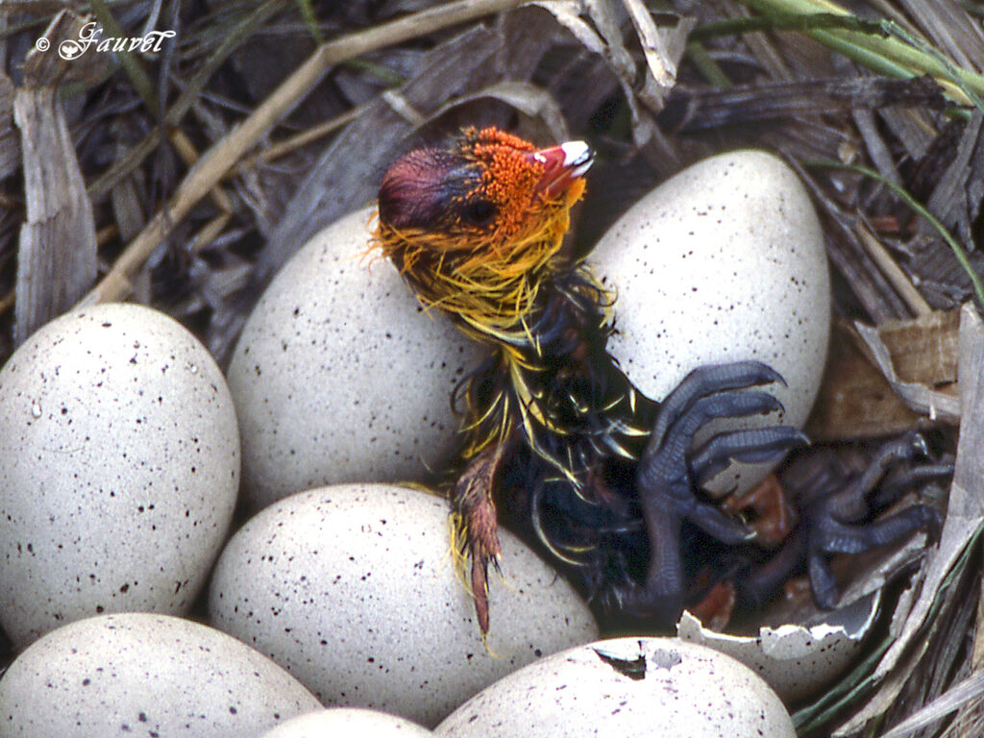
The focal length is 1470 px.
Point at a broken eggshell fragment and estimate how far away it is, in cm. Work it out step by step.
Position in the image: (795, 648)
Opposite edges: (683, 640), (864, 638)
Size in the image = √((864 - 683)² + (640 - 638)²) = 181 px
Actual size ≈ 2.5 cm
Depth = focal length × actual size / size in the image = 1470 × 2.5 / 181 = 20.3 cm
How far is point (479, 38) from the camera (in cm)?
23.3
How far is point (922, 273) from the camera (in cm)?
22.2
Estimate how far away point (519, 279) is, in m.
0.208
